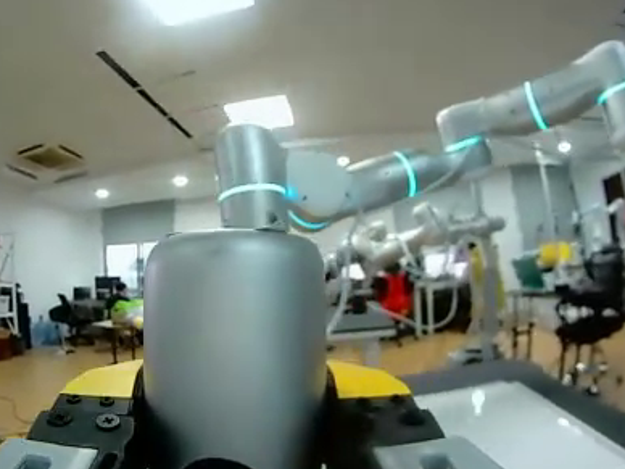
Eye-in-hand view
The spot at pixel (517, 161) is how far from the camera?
Maybe 462.1 cm.
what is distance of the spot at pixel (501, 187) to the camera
Estimated at 468.8 cm.
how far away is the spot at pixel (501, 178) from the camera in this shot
Close to 470.2 cm.
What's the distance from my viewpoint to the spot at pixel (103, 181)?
It's roughly 412.9 cm from the lens.
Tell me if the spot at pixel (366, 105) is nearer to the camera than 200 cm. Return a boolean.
False
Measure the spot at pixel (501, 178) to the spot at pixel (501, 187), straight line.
Best guess: 15.2 cm.
